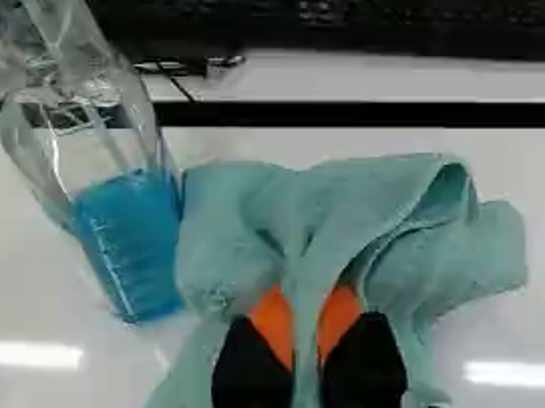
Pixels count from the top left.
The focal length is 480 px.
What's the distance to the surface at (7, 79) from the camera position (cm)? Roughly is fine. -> about 18 cm
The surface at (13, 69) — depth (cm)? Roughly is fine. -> about 18 cm
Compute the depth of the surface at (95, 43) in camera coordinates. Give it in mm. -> about 192 mm
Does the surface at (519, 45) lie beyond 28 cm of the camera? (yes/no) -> yes
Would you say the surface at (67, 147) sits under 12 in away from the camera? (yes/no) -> yes
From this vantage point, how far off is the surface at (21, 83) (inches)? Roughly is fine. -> about 7 in
